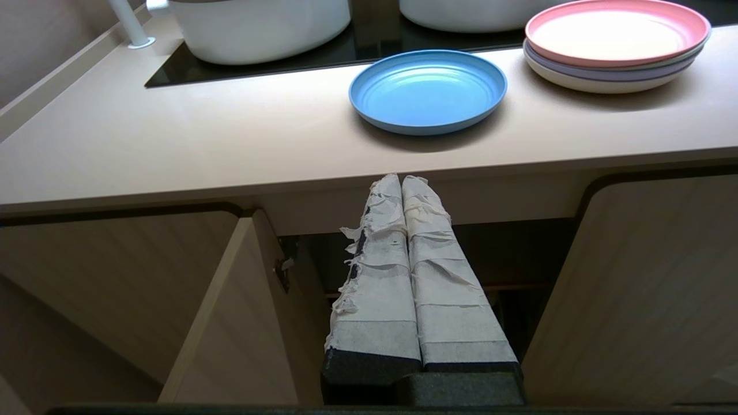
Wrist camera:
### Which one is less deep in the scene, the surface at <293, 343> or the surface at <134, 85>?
the surface at <293, 343>

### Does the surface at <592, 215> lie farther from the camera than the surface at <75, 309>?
no

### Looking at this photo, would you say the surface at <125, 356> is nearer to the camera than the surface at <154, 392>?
yes

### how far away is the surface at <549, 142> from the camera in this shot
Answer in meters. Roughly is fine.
0.41 m

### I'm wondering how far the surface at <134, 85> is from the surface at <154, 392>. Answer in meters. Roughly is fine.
0.72 m

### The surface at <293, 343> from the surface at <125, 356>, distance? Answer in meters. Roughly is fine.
0.47 m

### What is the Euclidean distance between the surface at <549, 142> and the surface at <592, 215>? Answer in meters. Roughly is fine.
0.11 m

